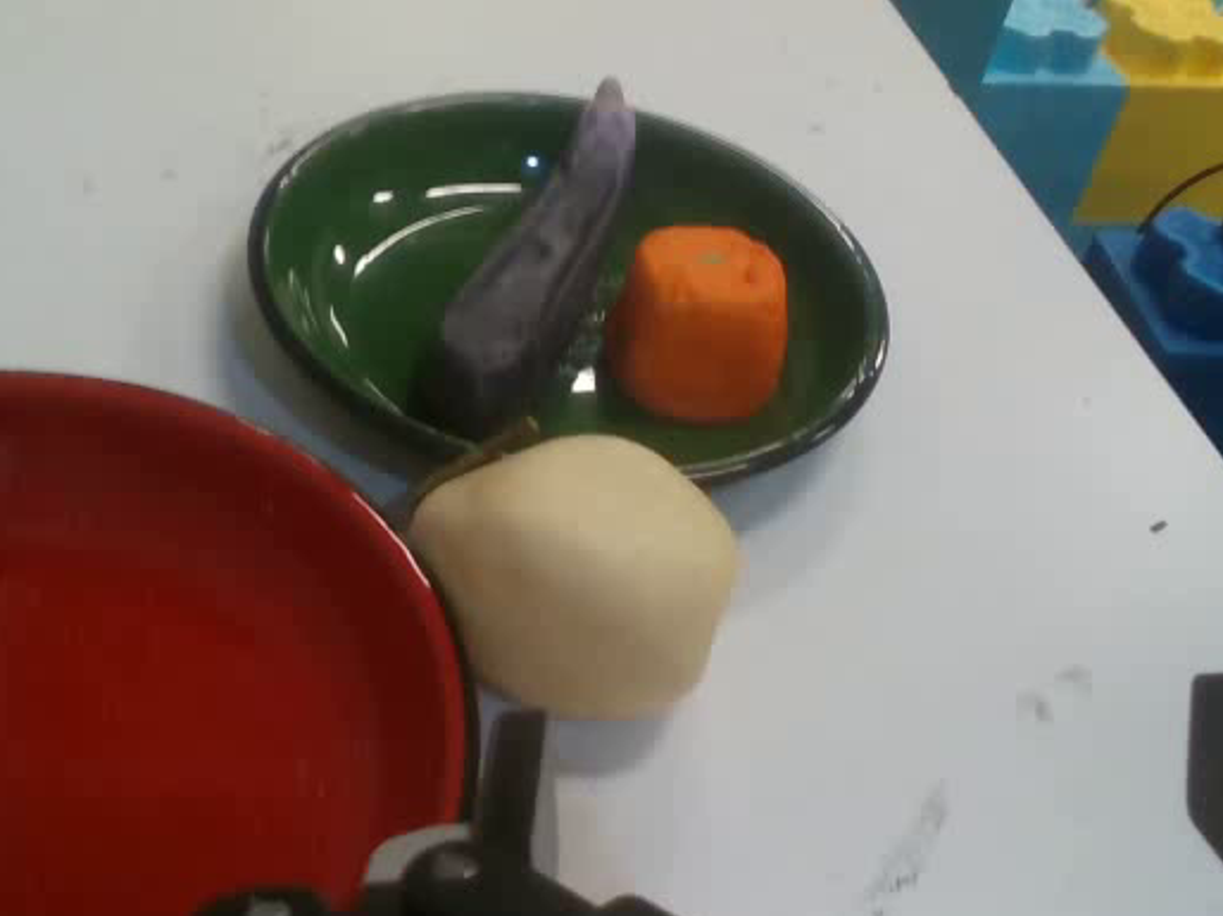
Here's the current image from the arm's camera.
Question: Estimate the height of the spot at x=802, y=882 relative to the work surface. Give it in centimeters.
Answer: Its height is 0 centimeters.

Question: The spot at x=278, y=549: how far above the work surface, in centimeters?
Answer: It's 2 centimeters up.

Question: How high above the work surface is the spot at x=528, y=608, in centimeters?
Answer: Its height is 4 centimeters.

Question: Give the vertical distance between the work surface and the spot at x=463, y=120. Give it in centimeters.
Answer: Its height is 3 centimeters.

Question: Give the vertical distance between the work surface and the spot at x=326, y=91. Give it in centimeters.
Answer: Its height is 0 centimeters.

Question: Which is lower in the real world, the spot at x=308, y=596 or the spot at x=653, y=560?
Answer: The spot at x=308, y=596 is lower.

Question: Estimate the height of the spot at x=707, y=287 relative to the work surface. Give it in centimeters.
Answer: Its height is 5 centimeters.

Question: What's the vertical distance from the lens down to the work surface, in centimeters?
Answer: The camera is at 33 centimeters.

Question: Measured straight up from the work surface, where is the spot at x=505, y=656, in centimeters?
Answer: It's 3 centimeters up.

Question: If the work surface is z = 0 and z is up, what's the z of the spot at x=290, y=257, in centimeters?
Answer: Its height is 2 centimeters.

